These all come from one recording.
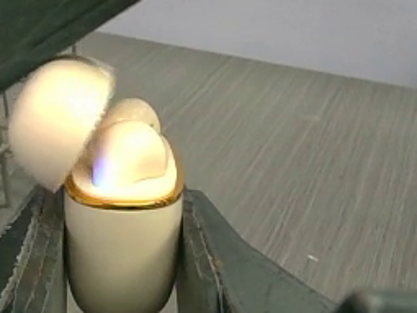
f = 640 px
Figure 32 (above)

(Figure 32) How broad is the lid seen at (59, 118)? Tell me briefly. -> Width-wise, the lid seen at (59, 118) comes in at 1.5 centimetres.
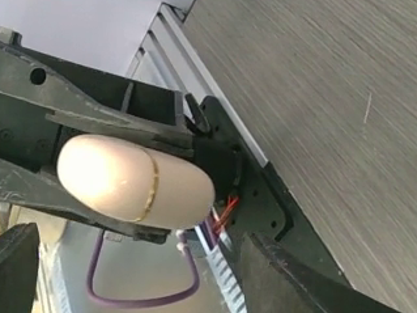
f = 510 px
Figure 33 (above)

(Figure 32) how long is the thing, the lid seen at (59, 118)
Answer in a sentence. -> The object referred to as the lid seen at (59, 118) is roughly 2.5 centimetres long.
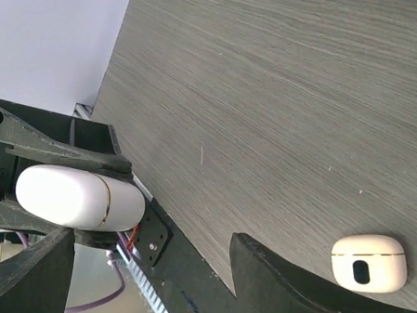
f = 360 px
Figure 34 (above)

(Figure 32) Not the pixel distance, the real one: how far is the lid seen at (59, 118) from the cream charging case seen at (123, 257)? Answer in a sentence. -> Between the lid seen at (59, 118) and the cream charging case seen at (123, 257), the distance is 2.8 centimetres.
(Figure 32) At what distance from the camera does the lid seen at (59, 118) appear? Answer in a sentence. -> From where the picture was taken, the lid seen at (59, 118) is about 11.6 centimetres away.
